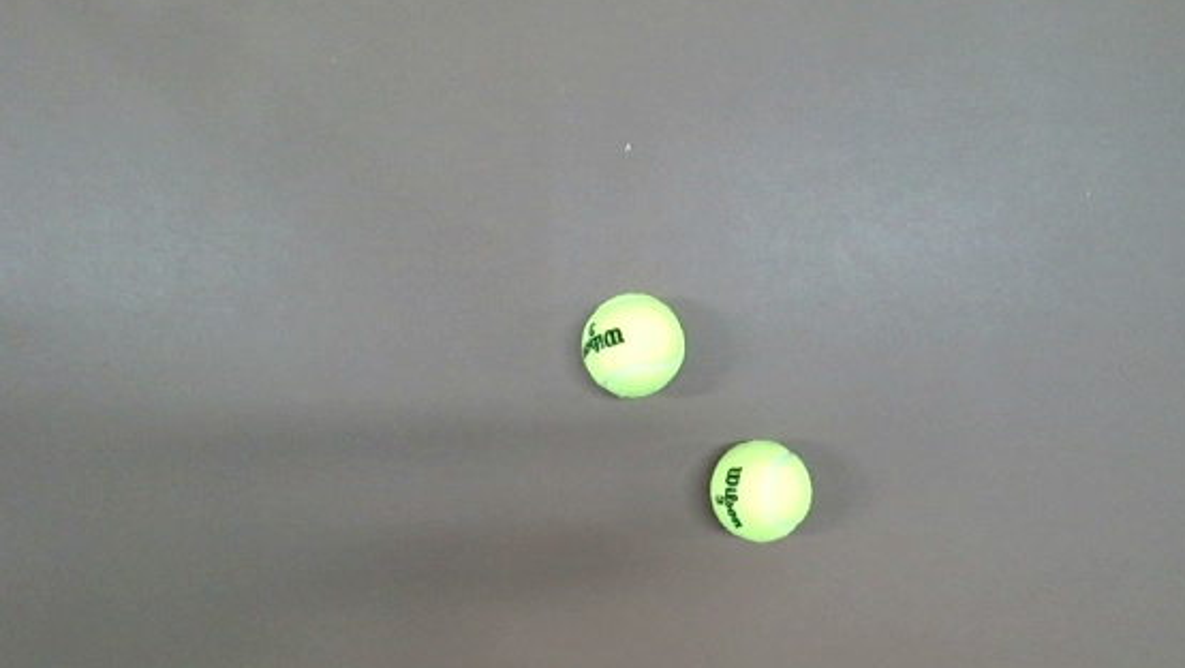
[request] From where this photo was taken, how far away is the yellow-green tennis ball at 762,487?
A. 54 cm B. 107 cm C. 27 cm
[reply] A
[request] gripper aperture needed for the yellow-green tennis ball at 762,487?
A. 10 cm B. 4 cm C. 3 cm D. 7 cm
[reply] D
